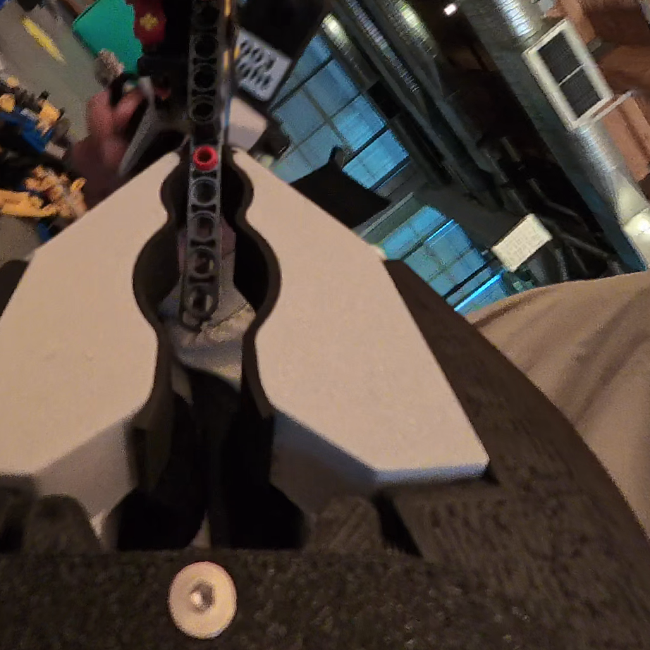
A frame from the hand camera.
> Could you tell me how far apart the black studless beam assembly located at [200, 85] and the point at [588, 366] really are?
about 0.39 m
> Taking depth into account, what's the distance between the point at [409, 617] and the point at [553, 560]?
about 0.02 m
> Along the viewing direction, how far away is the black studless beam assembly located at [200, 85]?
about 0.12 m
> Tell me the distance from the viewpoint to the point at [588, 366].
about 0.45 m
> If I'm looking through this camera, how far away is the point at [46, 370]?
about 0.07 m
